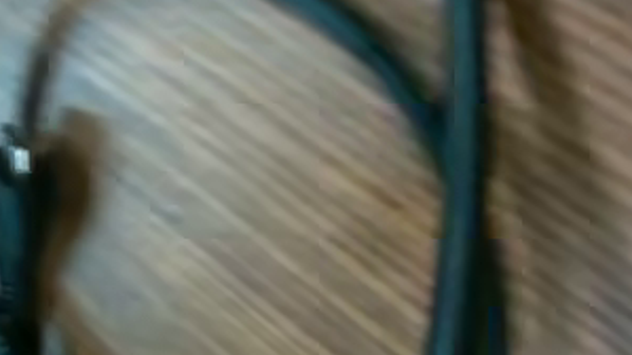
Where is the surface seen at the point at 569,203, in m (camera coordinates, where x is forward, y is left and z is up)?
(0.102, -0.034, -0.004)

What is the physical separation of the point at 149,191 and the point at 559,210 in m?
0.069

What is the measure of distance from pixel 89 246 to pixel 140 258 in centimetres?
1.3

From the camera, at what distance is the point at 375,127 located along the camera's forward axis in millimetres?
109

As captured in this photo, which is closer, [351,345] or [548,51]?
[548,51]

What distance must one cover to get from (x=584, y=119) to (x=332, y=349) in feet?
0.181

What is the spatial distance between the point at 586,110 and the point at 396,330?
0.045 meters

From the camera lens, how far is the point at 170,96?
0.395ft

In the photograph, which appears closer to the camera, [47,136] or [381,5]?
[381,5]

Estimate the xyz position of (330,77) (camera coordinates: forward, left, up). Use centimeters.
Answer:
(10.9, -0.2, 1.5)

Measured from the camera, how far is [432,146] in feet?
0.343

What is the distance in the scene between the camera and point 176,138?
4.82 inches

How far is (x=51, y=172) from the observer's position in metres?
0.135

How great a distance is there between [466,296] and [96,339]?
0.090m

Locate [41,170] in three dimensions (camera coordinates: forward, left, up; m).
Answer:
(0.132, 0.055, 0.002)

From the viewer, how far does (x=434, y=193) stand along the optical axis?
109 mm

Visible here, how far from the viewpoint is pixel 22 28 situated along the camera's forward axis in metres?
0.128

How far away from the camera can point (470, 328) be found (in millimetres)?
88

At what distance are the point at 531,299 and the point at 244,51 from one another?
0.190 feet

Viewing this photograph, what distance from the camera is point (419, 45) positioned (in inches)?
4.05

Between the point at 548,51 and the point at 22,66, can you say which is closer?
the point at 548,51
